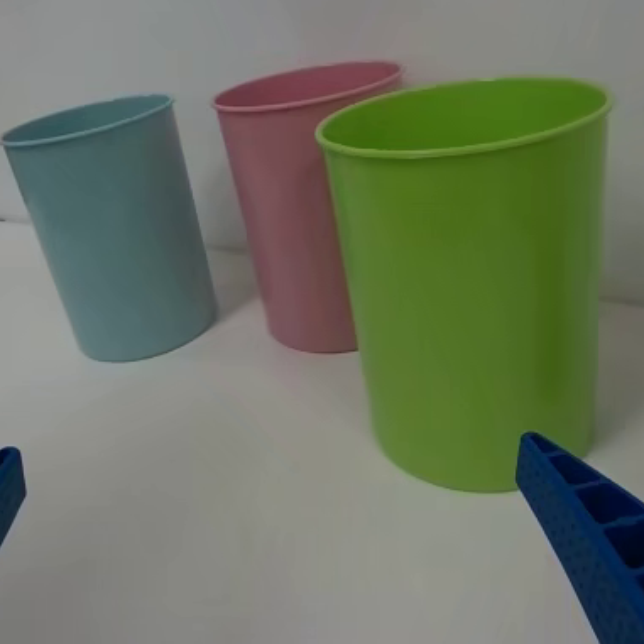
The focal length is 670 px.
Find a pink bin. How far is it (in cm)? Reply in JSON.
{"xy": [278, 171], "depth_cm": 51.5}
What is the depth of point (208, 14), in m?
0.68
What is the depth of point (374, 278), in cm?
37.3
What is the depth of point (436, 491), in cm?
41.3
